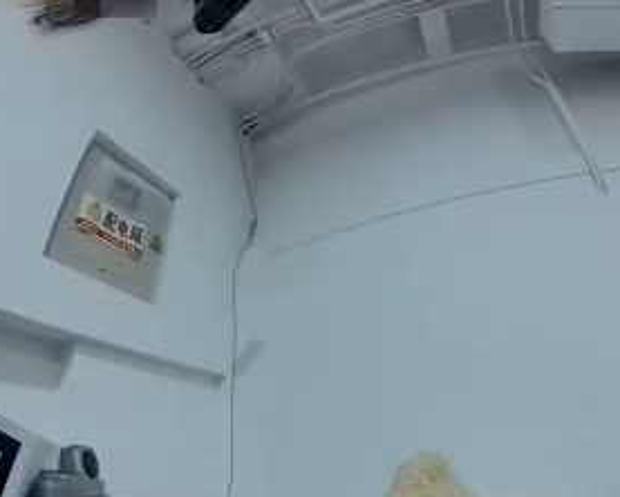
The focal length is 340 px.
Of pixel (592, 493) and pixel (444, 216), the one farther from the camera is pixel (444, 216).
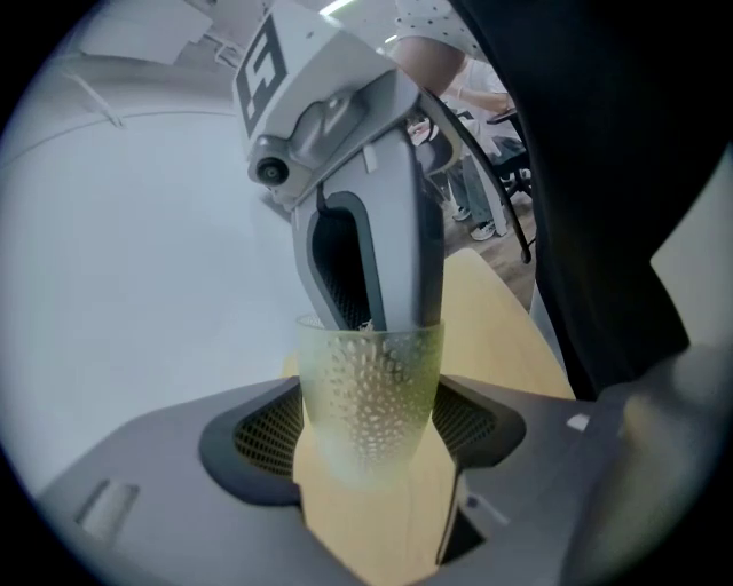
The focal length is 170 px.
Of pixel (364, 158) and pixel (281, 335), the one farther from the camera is pixel (281, 335).
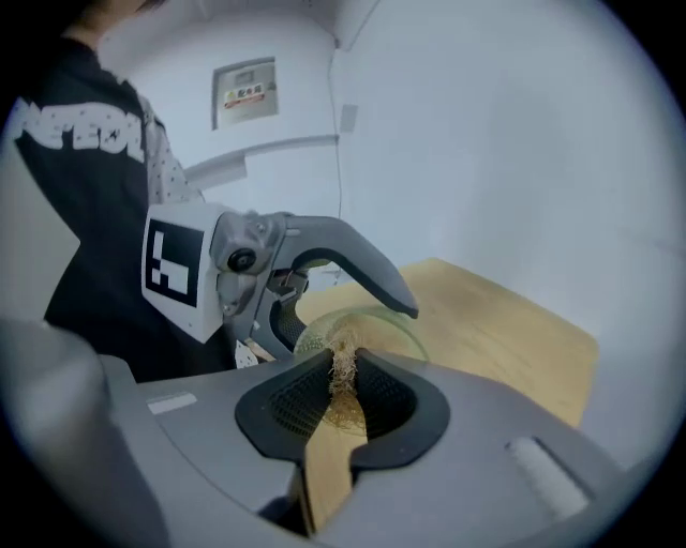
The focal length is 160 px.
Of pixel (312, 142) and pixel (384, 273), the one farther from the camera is pixel (312, 142).
